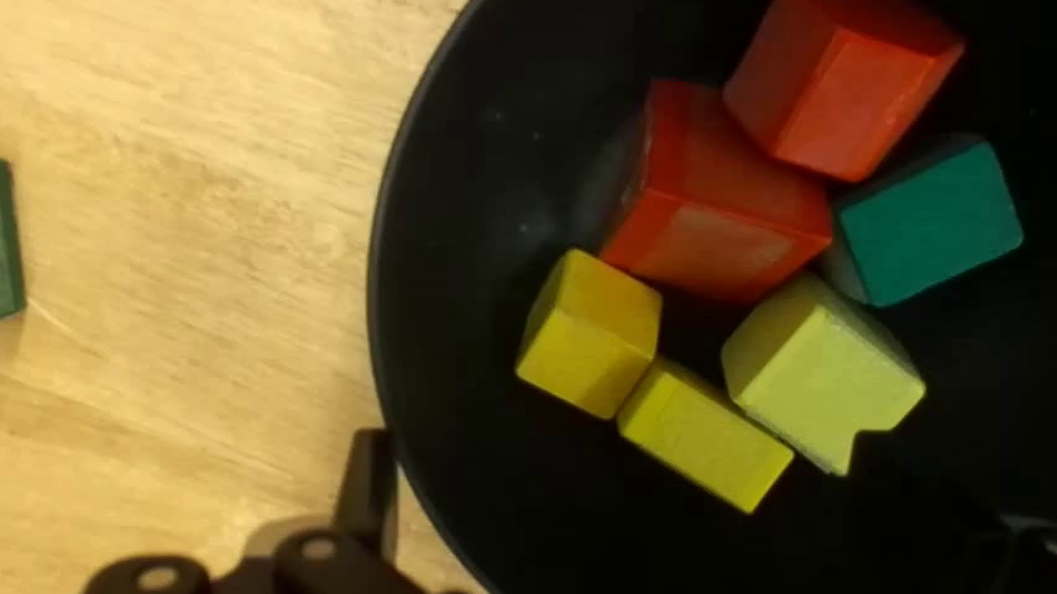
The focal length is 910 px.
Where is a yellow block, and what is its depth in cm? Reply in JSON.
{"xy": [683, 422], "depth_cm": 19.4}
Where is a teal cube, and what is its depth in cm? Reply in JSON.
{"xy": [930, 222], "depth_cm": 18.2}
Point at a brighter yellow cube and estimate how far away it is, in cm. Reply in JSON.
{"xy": [590, 342], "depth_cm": 19.3}
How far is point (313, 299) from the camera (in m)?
0.237
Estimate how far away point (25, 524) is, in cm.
26.3
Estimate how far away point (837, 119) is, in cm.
17.1
